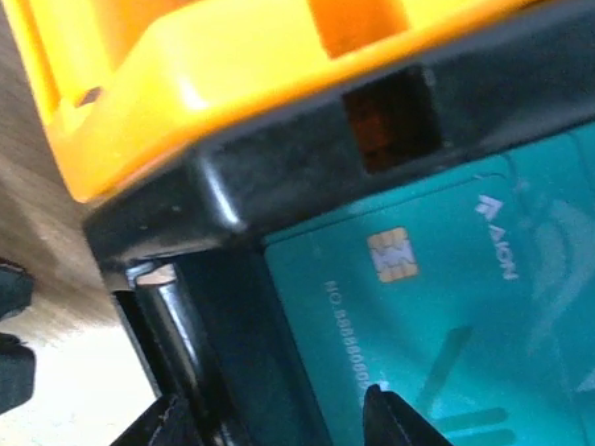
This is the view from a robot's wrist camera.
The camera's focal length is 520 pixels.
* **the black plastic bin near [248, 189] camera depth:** 4.4 cm
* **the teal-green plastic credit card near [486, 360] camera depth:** 11.4 cm
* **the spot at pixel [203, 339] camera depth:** 8.9 cm
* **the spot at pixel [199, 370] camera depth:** 9.0 cm
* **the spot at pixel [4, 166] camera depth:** 13.1 cm
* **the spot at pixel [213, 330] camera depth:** 9.1 cm
